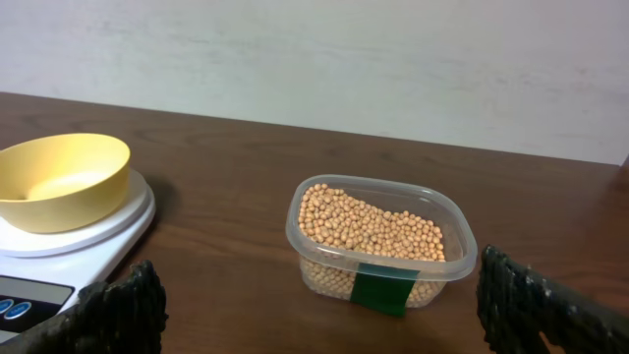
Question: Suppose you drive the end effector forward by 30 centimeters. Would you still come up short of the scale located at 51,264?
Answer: no

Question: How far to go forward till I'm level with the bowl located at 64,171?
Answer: 9.1 inches from the fingertips.

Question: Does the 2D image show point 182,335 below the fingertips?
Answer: Yes.

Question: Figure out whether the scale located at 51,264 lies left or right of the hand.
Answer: My answer: left.

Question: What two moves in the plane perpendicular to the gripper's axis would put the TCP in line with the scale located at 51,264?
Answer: Shift 8.8 inches to the left and 4.3 inches down.

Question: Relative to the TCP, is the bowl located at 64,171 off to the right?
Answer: no

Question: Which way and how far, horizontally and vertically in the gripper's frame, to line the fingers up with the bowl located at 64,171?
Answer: The sideways and vertical offset from the gripper's axis to the bowl located at 64,171 is 10.3 inches to the left and 2.5 inches down.

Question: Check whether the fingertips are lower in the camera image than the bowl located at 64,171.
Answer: Yes.

